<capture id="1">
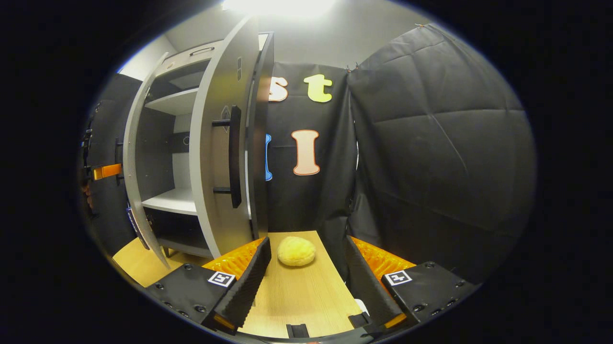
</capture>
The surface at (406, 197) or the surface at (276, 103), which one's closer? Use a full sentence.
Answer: From the camera's viewpoint, the closer of the surface at (276, 103) and the surface at (406, 197) is the surface at (406, 197).
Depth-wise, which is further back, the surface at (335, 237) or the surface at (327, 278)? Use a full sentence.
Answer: Of the surface at (335, 237) and the surface at (327, 278), the more distant from the viewpoint is the surface at (335, 237).
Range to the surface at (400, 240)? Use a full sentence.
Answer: From the viewpoint of this photo, the surface at (400, 240) is 55.9 centimetres away.
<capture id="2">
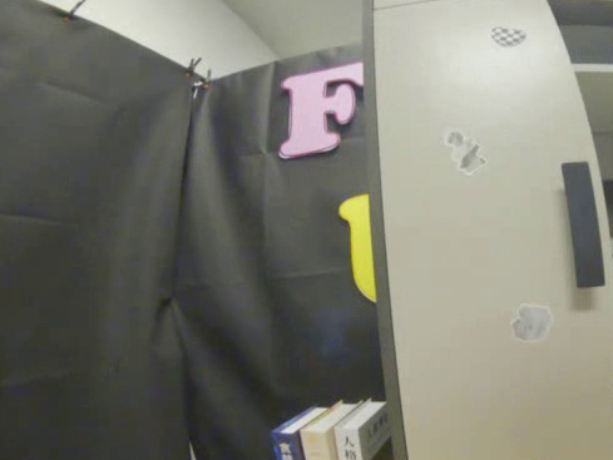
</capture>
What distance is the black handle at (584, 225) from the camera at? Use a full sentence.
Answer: As far as I can tell, the black handle at (584, 225) is 32.7 centimetres from the camera.
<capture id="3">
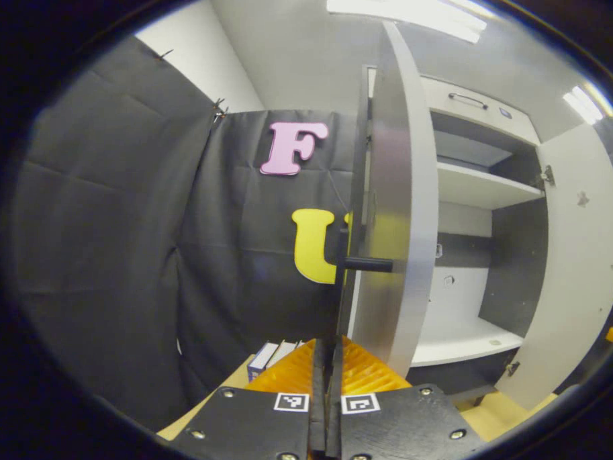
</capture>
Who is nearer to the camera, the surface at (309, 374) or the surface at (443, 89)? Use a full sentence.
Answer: In the depth comparison of the surface at (309, 374) and the surface at (443, 89), the closer one is the surface at (309, 374).
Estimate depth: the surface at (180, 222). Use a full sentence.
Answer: The surface at (180, 222) appears at a camera distance of 92.9 centimetres.
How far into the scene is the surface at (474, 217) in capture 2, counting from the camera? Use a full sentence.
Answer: The surface at (474, 217) in capture 2 has a depth from the camera of 41.6 centimetres.
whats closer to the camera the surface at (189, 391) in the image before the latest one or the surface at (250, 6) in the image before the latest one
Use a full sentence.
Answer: In the comparison between the surface at (189, 391) in the image before the latest one and the surface at (250, 6) in the image before the latest one, the closer to the camera is the surface at (189, 391) in the image before the latest one.
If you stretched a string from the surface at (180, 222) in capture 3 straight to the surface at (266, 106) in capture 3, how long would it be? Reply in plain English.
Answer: Straight-line distance, the surface at (180, 222) in capture 3 to the surface at (266, 106) in capture 3: 207.9 centimetres.
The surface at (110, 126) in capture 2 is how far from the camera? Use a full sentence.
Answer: From where the picture was taken, the surface at (110, 126) in capture 2 is about 100.5 centimetres away.
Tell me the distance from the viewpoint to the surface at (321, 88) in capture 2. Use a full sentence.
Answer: The surface at (321, 88) in capture 2 sits 118.0 centimetres from the camera.
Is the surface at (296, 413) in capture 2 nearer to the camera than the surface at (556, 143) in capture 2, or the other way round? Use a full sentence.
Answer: Looking at the surface at (556, 143) in capture 2 and the surface at (296, 413) in capture 2, the camera sits closer to the surface at (556, 143) in capture 2.
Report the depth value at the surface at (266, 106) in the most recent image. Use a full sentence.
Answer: The surface at (266, 106) in the most recent image sits 218.6 centimetres from the camera.
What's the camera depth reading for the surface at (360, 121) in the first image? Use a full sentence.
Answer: The surface at (360, 121) in the first image is at a depth of 86.9 centimetres.
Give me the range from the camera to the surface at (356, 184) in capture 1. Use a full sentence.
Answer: The range from the camera to the surface at (356, 184) in capture 1 is 97.7 centimetres.
